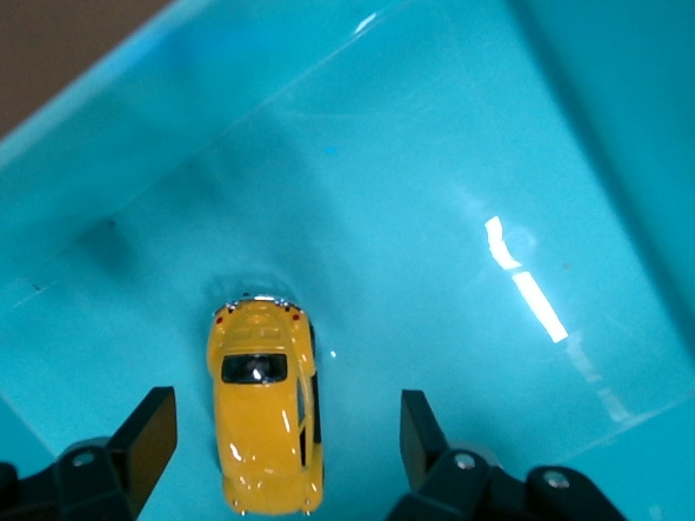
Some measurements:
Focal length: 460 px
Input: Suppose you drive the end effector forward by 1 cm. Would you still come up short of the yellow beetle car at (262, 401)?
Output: Yes
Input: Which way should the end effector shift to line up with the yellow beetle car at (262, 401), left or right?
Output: Left
